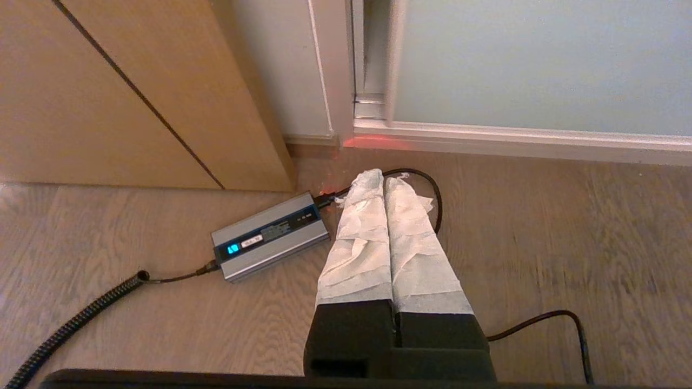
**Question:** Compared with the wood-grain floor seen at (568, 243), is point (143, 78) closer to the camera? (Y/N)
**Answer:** Y

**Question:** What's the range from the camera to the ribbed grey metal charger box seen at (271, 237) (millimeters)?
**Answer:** 729 millimeters

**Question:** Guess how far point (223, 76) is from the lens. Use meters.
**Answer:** 0.463 meters

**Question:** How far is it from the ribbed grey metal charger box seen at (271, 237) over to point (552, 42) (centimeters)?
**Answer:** 60.9 centimeters

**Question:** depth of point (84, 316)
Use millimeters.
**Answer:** 728 millimeters

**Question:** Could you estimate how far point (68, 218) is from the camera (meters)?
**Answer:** 0.835 meters

